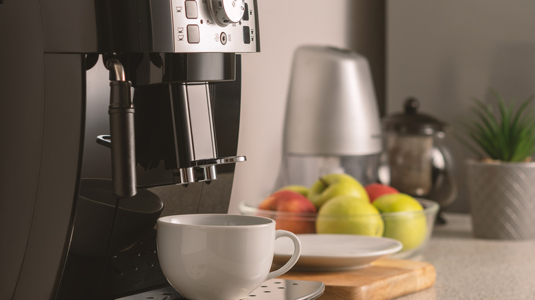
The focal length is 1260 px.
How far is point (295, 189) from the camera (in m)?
1.355
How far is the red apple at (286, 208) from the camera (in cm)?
128.2
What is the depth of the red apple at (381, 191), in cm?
139.1
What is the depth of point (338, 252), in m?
1.170
